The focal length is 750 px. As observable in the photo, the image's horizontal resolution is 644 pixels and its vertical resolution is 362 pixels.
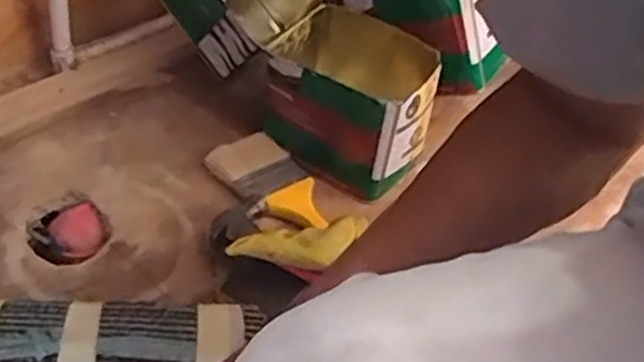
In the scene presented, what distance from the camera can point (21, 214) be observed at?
0.708m

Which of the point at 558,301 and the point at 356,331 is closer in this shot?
the point at 356,331

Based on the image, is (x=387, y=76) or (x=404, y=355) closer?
(x=404, y=355)

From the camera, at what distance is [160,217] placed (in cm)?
71.9

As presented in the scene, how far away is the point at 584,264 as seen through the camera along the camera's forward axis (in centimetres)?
29.4

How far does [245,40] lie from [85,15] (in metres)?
0.249

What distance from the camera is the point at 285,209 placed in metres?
0.732

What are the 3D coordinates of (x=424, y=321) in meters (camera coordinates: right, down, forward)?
(0.033, 0.046, 0.249)

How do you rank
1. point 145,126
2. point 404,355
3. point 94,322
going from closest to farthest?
point 404,355
point 94,322
point 145,126

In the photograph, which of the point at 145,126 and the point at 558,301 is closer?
the point at 558,301

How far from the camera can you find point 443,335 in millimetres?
245

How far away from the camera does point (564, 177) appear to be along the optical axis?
18.14 inches

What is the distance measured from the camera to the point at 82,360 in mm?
534

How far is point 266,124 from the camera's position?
0.824m

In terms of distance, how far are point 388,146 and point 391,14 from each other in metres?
0.175

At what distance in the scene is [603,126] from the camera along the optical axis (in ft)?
1.462

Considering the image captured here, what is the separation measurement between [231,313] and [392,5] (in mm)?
403

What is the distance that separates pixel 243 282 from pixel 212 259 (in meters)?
0.048

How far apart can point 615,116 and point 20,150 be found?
23.18 inches

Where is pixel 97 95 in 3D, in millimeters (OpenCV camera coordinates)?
(-262, -100, 850)

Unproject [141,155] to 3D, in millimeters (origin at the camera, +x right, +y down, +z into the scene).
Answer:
(-196, -28, 794)

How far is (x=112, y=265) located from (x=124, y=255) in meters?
0.015

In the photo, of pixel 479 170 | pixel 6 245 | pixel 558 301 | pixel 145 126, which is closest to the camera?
pixel 558 301
